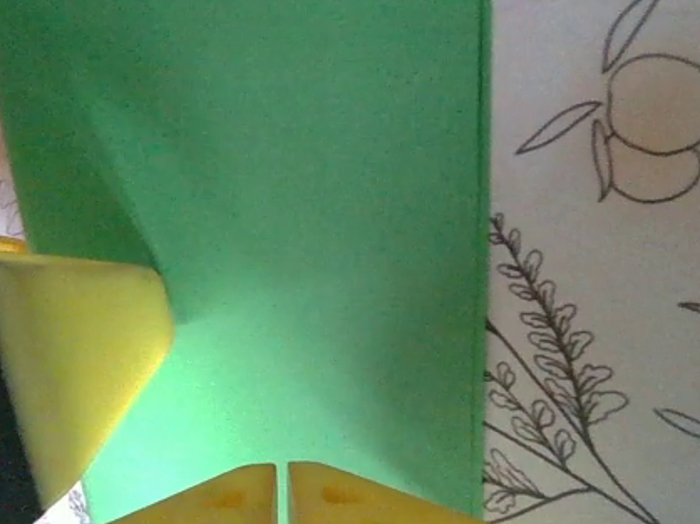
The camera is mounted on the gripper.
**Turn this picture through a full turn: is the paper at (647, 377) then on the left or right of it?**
right

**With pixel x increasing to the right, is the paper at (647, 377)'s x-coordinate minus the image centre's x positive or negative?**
positive

